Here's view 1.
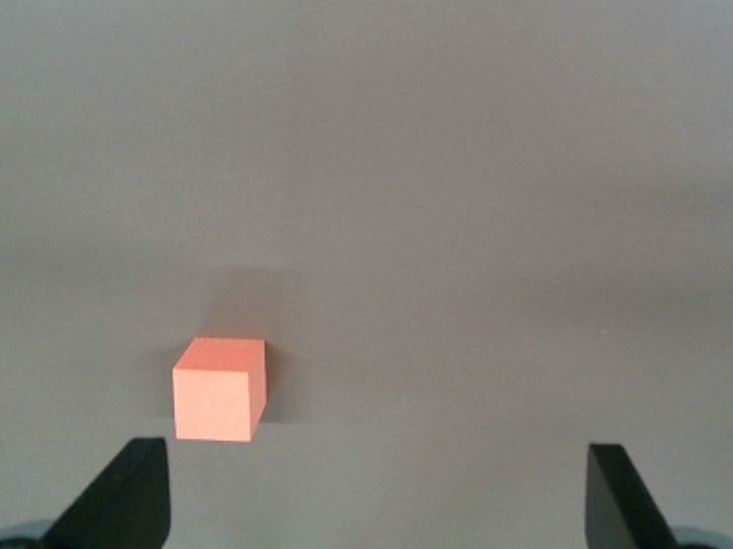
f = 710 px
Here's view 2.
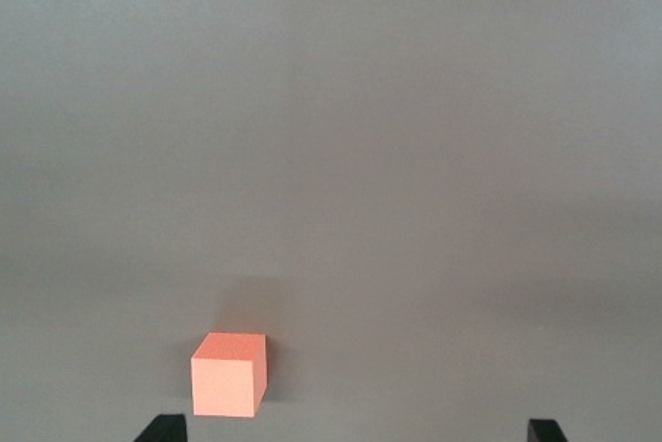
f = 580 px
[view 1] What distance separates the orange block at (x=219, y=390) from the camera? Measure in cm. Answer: 56 centimeters.
